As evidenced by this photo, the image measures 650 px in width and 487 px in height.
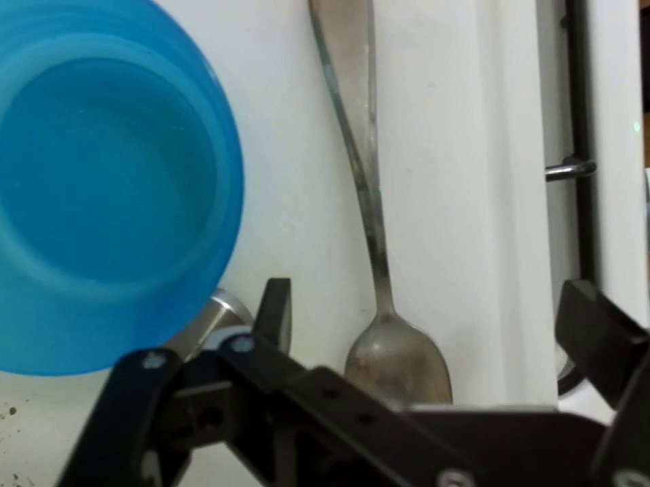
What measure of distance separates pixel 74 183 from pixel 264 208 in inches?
2.84

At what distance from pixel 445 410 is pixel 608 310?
0.065 m

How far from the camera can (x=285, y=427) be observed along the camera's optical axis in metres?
0.094

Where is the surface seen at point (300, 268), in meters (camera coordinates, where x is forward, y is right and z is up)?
(0.196, -0.010, -0.010)

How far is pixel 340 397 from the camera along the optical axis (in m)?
0.090

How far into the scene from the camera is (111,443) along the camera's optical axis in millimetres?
85

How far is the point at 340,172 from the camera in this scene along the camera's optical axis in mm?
189

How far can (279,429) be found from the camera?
0.095 meters

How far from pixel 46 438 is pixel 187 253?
101mm

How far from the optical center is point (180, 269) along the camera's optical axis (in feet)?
0.632

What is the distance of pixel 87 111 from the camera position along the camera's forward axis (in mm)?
184

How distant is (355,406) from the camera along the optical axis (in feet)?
0.288

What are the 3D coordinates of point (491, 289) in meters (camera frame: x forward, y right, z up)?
(0.198, 0.066, -0.019)

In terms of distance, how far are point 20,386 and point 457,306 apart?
181 mm

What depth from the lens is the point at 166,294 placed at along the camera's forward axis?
19.1 cm

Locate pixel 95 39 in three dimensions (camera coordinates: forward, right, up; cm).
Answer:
(17.5, -8.0, 7.1)

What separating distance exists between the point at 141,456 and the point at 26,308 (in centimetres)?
13.3

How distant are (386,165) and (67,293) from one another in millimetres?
132
